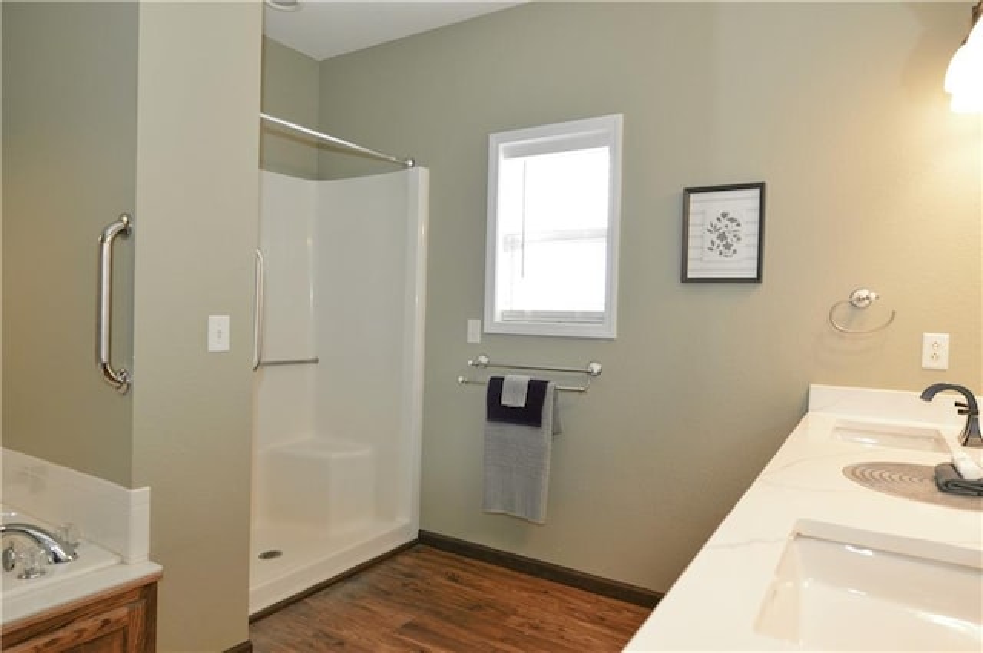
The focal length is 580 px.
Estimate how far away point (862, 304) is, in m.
1.97
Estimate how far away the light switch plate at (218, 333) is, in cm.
181.9
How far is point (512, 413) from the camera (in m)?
2.49
